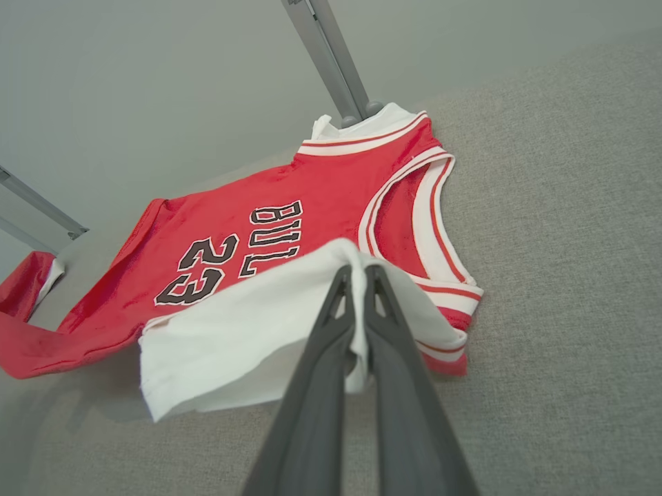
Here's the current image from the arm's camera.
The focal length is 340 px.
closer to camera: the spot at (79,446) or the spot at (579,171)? spot at (579,171)
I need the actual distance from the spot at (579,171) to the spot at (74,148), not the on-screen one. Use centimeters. 107.0
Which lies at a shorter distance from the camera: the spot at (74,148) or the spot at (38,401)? spot at (38,401)
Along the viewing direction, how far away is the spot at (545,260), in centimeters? 19.5
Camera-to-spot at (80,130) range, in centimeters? 83.2
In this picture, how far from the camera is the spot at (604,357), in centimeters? 15.5
